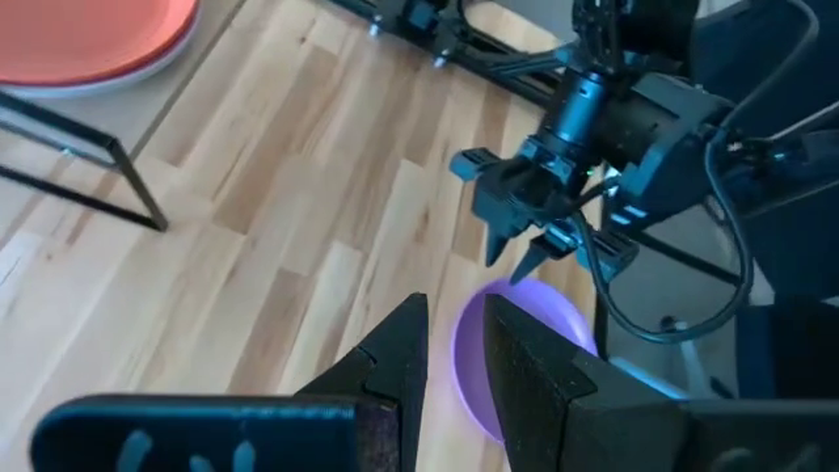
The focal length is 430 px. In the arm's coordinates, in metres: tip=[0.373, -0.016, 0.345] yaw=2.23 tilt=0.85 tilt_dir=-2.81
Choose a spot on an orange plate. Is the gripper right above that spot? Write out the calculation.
Orange plate: at (74, 41)
Going straight down, the gripper lands at: (309, 407)
Offset right in the image ~ -0.200 m
Offset up in the image ~ 0.213 m
Image right, in the arm's axes = (cos(yaw), sin(yaw)) = (cos(2.23), sin(2.23)) = (-0.612, 0.790)
Image up, in the arm's axes = (-sin(yaw), cos(yaw)) = (-0.790, -0.612)
Move = offset right * image right + offset up * image up = -0.200 * (-0.612, 0.790) + 0.213 * (-0.790, -0.612) = (-0.046, -0.288) m
Target = tip + move = (0.373, -0.016) + (-0.046, -0.288) = (0.327, -0.304) m
Length of the move = sqrt((-0.046)**2 + (-0.288)**2) = 0.292 m
Lined up (within 0.02 m)? 0.292 >= 0.02, so no
